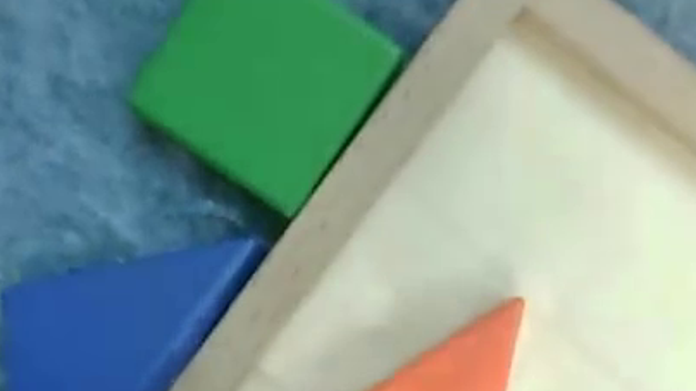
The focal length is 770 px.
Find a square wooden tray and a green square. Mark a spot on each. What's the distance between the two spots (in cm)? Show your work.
Square wooden tray: at (340, 209), depth: about 13.6 cm
Green square: at (266, 71), depth: about 13.3 cm
Gap in the image plane: about 2.6 cm
Depth gap = 13.6 - 13.3 = 0.3 cm
Total distance = sqrt(gap in the image plane^2 + depth gap^2) = sqrt(2.6^2 + 0.3^2) = 2.6 cm
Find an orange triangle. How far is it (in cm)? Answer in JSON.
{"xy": [438, 386], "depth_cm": 14.2}
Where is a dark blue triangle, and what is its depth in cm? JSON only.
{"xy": [102, 367], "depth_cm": 13.5}
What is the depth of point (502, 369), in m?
0.14
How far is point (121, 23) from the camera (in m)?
0.14
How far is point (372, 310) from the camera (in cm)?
14.5
